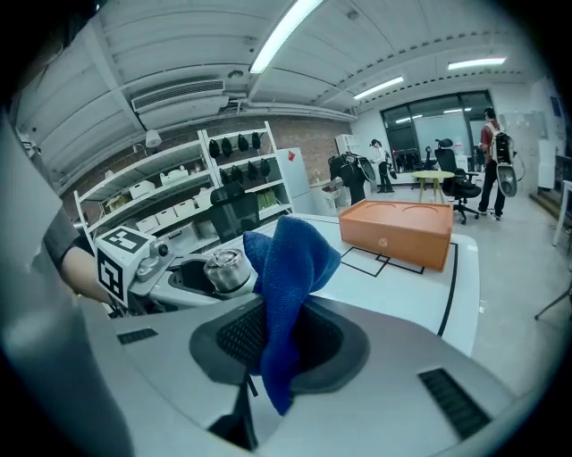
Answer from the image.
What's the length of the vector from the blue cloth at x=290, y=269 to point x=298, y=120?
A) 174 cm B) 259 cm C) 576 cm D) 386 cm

D

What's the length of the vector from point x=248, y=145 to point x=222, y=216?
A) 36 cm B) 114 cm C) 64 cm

B

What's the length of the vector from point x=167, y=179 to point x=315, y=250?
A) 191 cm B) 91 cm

A

